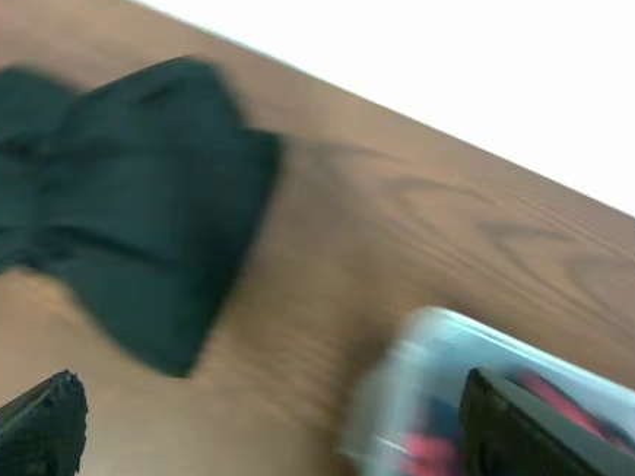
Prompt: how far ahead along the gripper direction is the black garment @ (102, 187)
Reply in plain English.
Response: Measured along the approach axis, the fingertips are short of the black garment @ (102, 187) by 11.0 in.

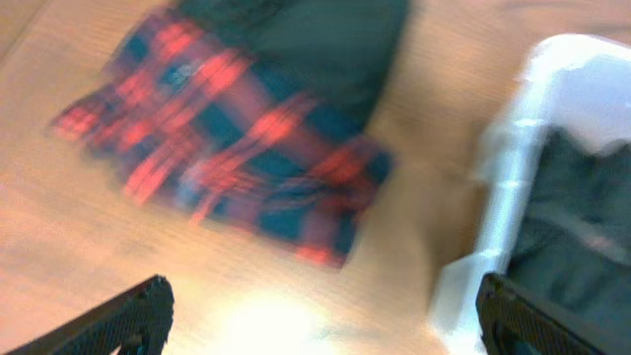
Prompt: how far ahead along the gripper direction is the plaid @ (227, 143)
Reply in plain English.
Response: Measured along the approach axis, the fingertips are short of the plaid @ (227, 143) by 9.5 in.

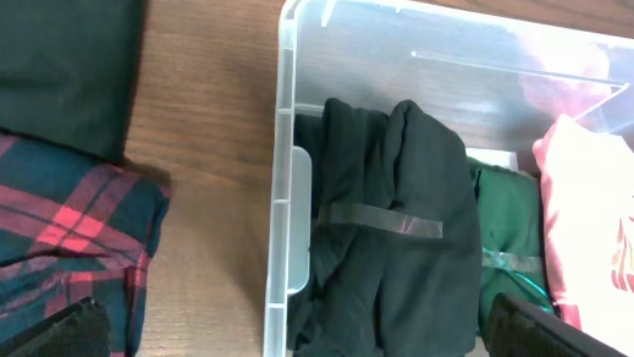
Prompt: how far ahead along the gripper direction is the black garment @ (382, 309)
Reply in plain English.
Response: Measured along the approach axis, the fingertips are short of the black garment @ (382, 309) by 4.1 in.

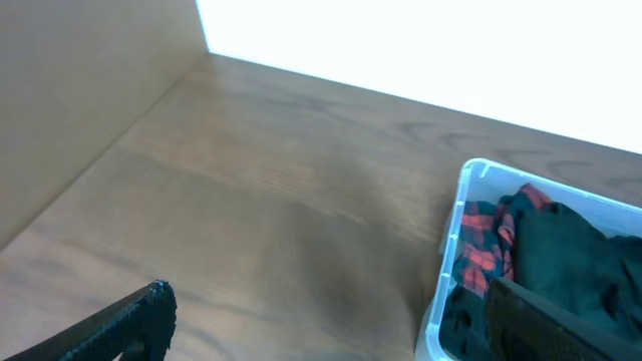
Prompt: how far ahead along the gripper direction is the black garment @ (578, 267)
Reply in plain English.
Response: Measured along the approach axis, the fingertips are short of the black garment @ (578, 267) by 7.6 in.

